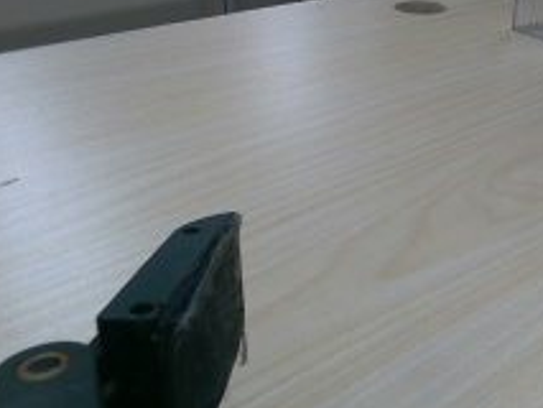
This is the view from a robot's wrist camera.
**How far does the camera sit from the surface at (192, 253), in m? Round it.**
0.08 m

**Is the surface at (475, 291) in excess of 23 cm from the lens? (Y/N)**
N

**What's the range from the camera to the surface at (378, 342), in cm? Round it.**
16 cm

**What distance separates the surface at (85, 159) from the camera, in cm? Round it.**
28 cm

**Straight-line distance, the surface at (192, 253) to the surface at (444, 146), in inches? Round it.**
8 in

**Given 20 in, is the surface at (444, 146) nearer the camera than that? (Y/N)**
Y

